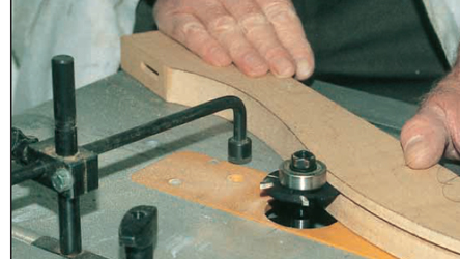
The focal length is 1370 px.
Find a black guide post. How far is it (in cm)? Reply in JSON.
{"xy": [66, 150], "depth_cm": 92.9}
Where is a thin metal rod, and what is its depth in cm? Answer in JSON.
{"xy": [175, 121], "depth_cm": 100.8}
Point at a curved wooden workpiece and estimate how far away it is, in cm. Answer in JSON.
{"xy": [376, 178], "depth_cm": 101.1}
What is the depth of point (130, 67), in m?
1.26
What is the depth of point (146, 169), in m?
1.07
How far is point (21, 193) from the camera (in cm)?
103.2
